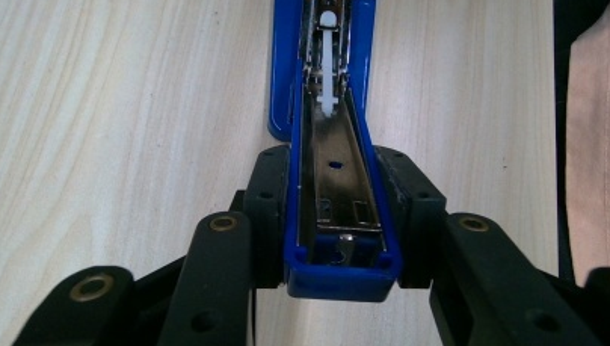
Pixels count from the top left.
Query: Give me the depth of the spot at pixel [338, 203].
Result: about 0.082 m
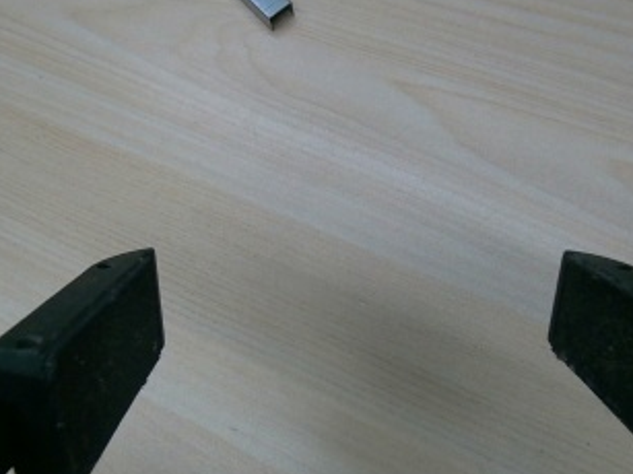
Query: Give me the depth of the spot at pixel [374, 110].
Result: about 0.178 m
